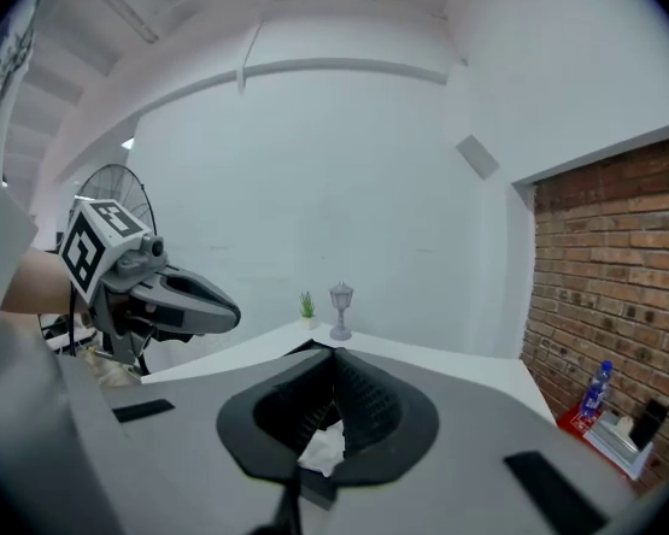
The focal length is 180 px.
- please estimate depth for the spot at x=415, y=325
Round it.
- Approximately 95 cm.
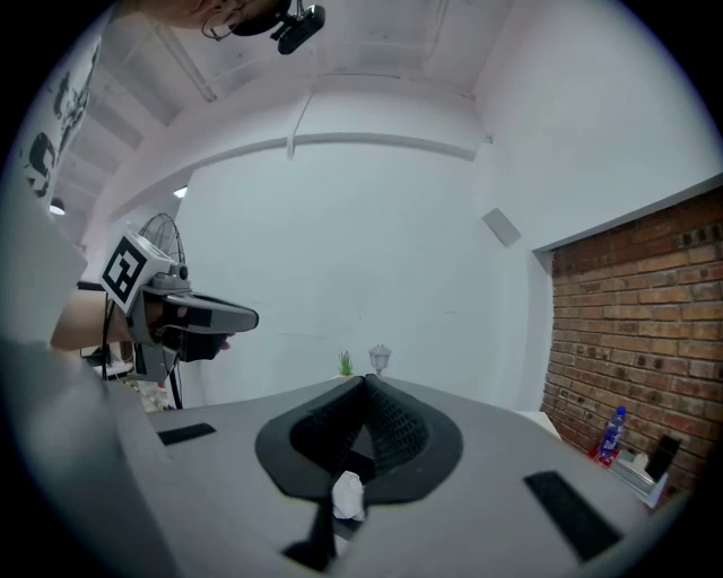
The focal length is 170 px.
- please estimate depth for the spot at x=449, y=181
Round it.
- Approximately 99 cm.
